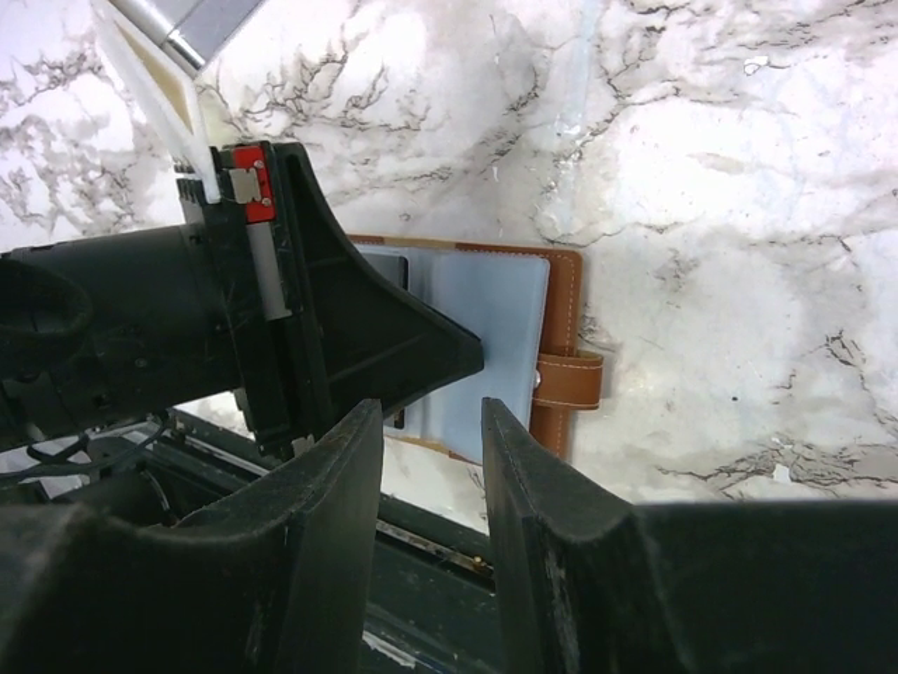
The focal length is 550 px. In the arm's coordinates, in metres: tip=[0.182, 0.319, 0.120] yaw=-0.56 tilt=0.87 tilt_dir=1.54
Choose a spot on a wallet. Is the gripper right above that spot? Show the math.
Wallet: pixel (568, 372)
Where the gripper would land: (549, 360)
Error right in the picture ≈ 0.008 m
Error up in the picture ≈ -0.004 m
Picture right, in the arm's axes = (cos(yaw), sin(yaw)) = (cos(-0.56), sin(-0.56)) = (0.847, -0.531)
Picture up, in the arm's axes = (-sin(yaw), cos(yaw)) = (0.531, 0.847)
Move = error right · picture right + error up · picture up = 0.008 · (0.847, -0.531) + (-0.004) · (0.531, 0.847) = (0.005, -0.008) m
Goal = tip + move = (0.182, 0.319) + (0.005, -0.008) = (0.187, 0.311) m
Length of the move = √(0.005² + (-0.008)²) = 0.009 m
Lined up (within 0.02 m)? 0.009 < 0.02, so yes
